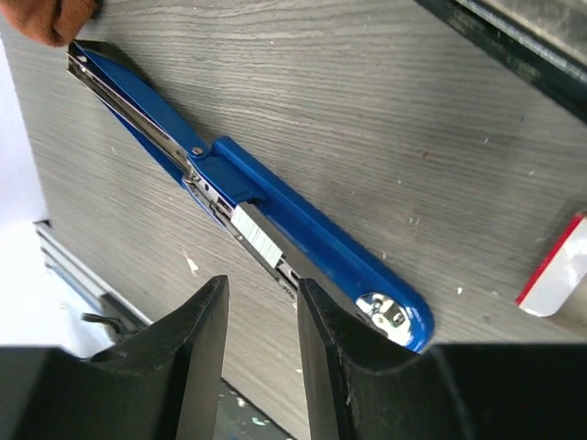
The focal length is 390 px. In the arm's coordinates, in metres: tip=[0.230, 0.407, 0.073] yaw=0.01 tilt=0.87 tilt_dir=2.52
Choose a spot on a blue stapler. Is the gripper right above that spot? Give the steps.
Blue stapler: at (285, 233)
Going straight down, the gripper lands at: (338, 246)
Gap right in the picture ≈ -0.027 m
Gap up in the picture ≈ 0.001 m
Picture right, in the arm's axes = (cos(yaw), sin(yaw)) = (cos(0.01), sin(0.01)) = (1.000, 0.010)
Picture up, in the arm's axes = (-sin(yaw), cos(yaw)) = (-0.010, 1.000)
Move = gap right × picture right + gap up × picture up = -0.027 × (1.000, 0.010) + 0.001 × (-0.010, 1.000) = (-0.027, 0.001) m
Goal = tip + move = (0.230, 0.407) + (-0.027, 0.001) = (0.203, 0.408) m
Length of the move = √((-0.027)² + 0.001²) = 0.027 m
Lined up (within 0.02 m)? 0.027 ≥ 0.02, so no
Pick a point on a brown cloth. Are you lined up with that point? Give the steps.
Brown cloth: at (51, 22)
Going straight down, the gripper lands at: (338, 246)
Gap right in the picture ≈ -0.214 m
Gap up in the picture ≈ 0.109 m
Picture right, in the arm's axes = (cos(yaw), sin(yaw)) = (cos(0.01), sin(0.01)) = (1.000, 0.010)
Picture up, in the arm's axes = (-sin(yaw), cos(yaw)) = (-0.010, 1.000)
Move = gap right × picture right + gap up × picture up = -0.214 × (1.000, 0.010) + 0.109 × (-0.010, 1.000) = (-0.215, 0.107) m
Goal = tip + move = (0.230, 0.407) + (-0.215, 0.107) = (0.015, 0.514) m
Length of the move = √((-0.215)² + 0.107²) = 0.240 m
Lined up (within 0.02 m)? 0.240 ≥ 0.02, so no
